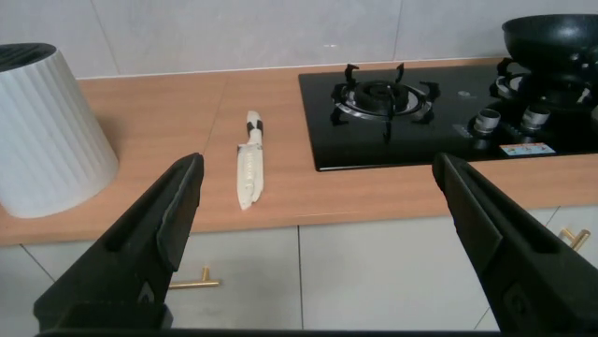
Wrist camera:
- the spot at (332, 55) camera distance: 0.893 meters
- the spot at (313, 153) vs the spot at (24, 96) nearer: the spot at (24, 96)
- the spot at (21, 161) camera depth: 0.370 meters
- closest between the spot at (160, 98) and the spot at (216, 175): the spot at (216, 175)
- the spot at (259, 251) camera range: 0.499 meters
